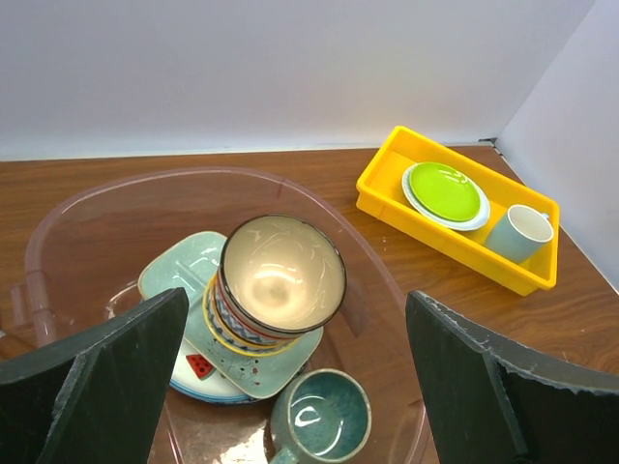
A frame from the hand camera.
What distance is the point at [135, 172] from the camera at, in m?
0.648 m.
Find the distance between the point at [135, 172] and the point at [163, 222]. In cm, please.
22.1 cm.
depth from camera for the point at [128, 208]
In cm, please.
44.2 cm.
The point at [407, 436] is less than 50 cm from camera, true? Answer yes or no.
Yes.
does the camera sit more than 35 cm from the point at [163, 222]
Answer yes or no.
Yes.
